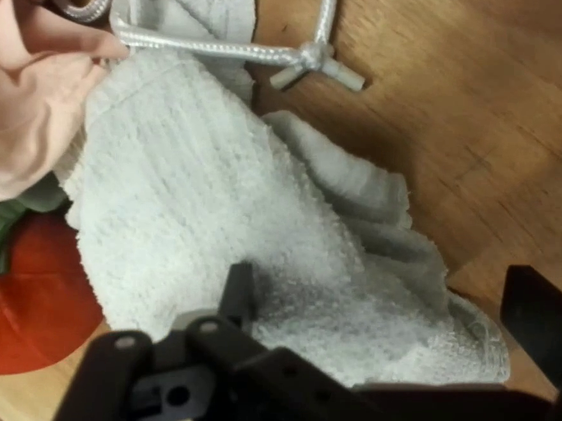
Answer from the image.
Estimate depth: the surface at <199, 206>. 6.3 inches.
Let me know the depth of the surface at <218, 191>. 6.2 inches.
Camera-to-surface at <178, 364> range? 4.3 inches.
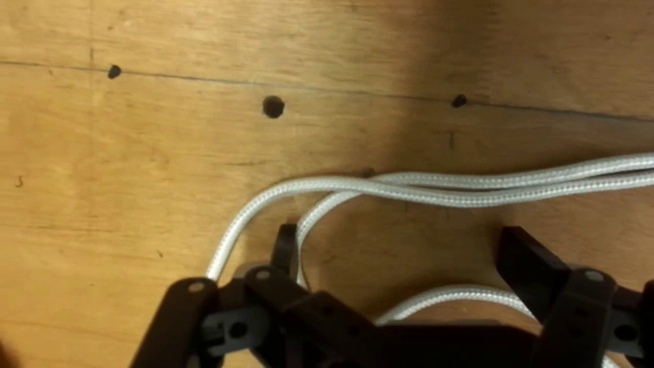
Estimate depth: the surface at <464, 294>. 6.4 inches.
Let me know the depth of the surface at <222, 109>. 6.3 inches.
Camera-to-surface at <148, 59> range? 6.3 inches.
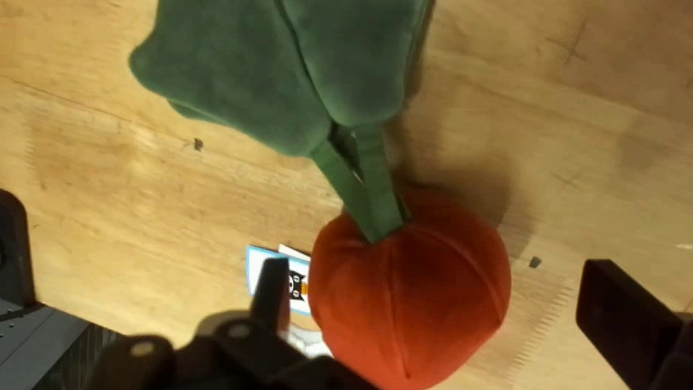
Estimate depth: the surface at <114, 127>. 10.1 inches.
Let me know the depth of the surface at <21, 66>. 9.9 inches.
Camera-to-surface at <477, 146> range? 8.6 inches.
